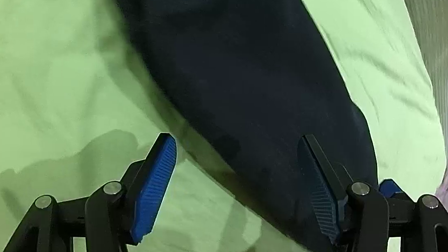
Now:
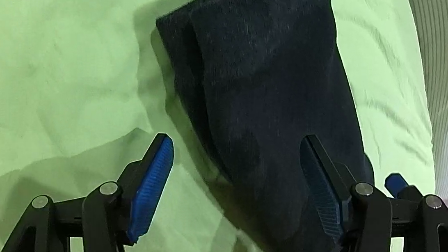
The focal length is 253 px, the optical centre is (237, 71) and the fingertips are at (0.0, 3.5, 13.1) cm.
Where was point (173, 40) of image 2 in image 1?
out of view
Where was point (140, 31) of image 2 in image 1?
out of view
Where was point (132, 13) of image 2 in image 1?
out of view
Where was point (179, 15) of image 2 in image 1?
out of view
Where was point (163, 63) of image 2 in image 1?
[118, 20]
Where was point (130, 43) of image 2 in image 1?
[86, 7]
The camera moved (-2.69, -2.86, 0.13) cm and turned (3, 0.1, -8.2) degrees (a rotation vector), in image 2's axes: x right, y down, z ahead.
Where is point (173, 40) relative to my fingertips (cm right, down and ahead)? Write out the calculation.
Same point in image 1: out of view, so can't triangulate
Depth: about 13.4 cm
Right of the camera = (x - centre x) * depth / focal length = (173 - 237) * 13.4 / 253 = -3.4 cm
Down from the camera = (y - centre y) * depth / focal length = (40 - 71) * 13.4 / 253 = -1.6 cm
From the fingertips = (right, down, depth) - fingertips = (-3.4, -1.6, 13.4) - (0.0, 3.5, 13.1) = (-3.4, -5.1, 0.3) cm
Is that point where the fingertips would close? no
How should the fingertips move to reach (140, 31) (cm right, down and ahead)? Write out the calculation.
Same point in image 1: out of view, so can't triangulate
Depth: about 13.3 cm
Right of the camera: about -5.4 cm
Down from the camera: about -2.3 cm
From the fingertips = (right, down, depth) - fingertips = (-5.4, -2.3, 13.3) - (0.0, 3.5, 13.1) = (-5.4, -5.8, 0.2) cm
Is that point where the fingertips would close? no
